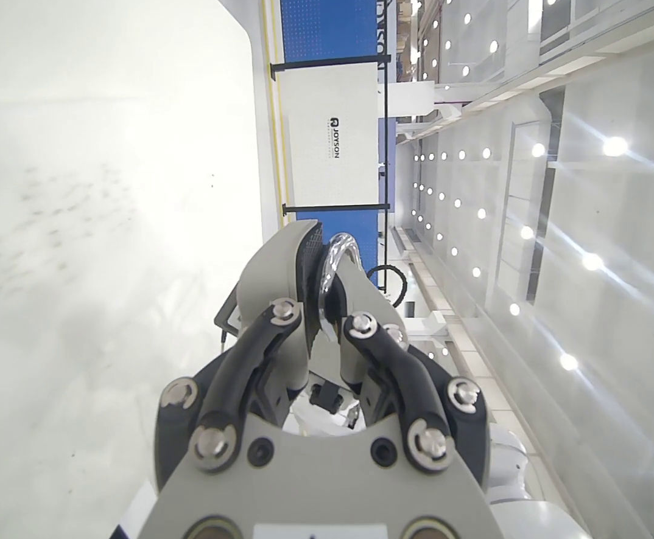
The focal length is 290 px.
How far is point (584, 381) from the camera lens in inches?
261.66

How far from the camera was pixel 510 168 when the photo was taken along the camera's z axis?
845.0 centimetres

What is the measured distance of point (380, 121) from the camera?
276.6 centimetres

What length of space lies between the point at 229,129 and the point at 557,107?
9.846 m

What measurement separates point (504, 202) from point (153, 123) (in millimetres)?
10256

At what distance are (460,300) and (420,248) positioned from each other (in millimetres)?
2319

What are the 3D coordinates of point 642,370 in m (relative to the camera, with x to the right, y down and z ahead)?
(6.380, 2.072, 5.461)

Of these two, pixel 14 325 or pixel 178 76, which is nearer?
pixel 14 325

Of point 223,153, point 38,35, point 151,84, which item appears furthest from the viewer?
point 223,153

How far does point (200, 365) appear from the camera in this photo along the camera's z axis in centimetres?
43.9

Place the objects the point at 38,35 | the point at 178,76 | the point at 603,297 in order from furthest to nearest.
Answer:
the point at 603,297, the point at 178,76, the point at 38,35

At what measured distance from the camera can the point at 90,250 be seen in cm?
23.6

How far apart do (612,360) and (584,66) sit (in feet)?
22.005

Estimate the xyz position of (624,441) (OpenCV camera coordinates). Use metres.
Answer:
(6.325, 3.707, 5.742)

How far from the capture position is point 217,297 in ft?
1.573

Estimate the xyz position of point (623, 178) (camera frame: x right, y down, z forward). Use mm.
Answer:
(6413, -1937, 5723)

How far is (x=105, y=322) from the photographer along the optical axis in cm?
25.9

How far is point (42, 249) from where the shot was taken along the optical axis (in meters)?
0.197

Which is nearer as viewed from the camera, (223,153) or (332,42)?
(223,153)

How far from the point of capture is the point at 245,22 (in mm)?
2045

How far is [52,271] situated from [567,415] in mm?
9967

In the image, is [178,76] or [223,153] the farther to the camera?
[223,153]

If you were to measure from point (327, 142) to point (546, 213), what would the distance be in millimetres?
7590
